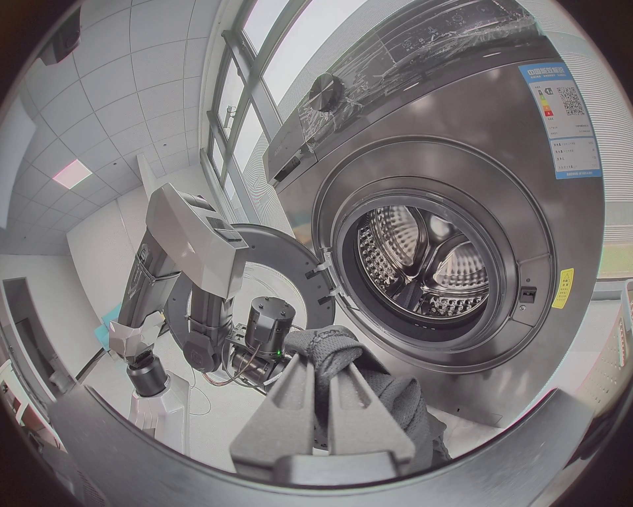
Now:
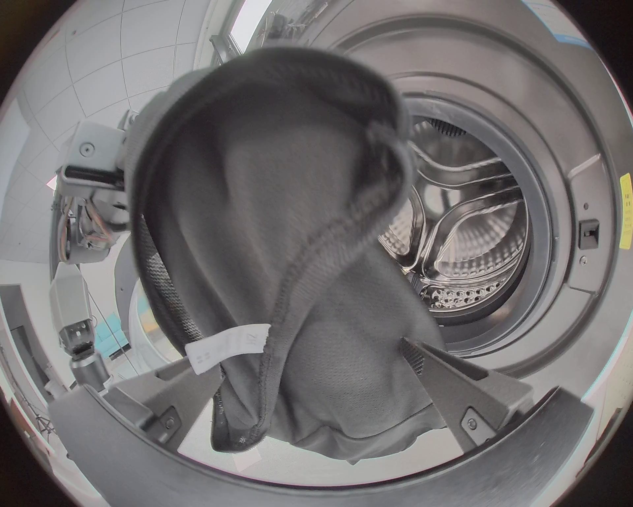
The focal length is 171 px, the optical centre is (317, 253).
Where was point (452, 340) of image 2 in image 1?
[439, 339]
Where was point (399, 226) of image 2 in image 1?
[406, 242]
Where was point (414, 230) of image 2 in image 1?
[419, 244]
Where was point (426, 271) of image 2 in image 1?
[426, 281]
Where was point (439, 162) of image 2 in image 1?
hidden
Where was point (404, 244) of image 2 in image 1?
[409, 256]
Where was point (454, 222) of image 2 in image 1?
[452, 247]
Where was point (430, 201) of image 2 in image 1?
[433, 224]
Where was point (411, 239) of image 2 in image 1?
[416, 252]
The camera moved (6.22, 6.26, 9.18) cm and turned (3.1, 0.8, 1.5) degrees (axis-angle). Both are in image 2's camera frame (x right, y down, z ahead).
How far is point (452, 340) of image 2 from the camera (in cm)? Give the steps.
Same point in image 1: (439, 339)
Lens distortion: too large to triangulate
Depth by eye ≈ 17.2 cm
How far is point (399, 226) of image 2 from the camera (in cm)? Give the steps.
Same point in image 1: (406, 242)
Lens distortion: too large to triangulate
Depth by eye ≈ 46.1 cm
